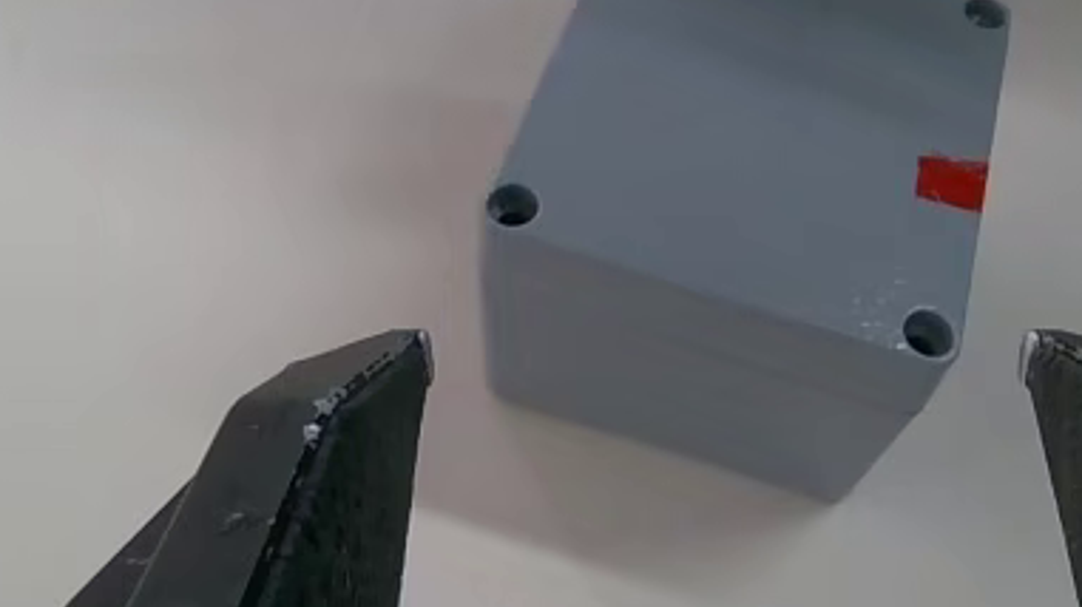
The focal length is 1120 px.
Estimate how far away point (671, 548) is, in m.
0.193
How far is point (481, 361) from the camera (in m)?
0.208
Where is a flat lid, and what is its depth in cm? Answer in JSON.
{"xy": [736, 109], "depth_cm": 17.5}
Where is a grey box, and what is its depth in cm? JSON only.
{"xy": [682, 381], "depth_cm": 18.0}
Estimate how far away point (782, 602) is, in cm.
18.9
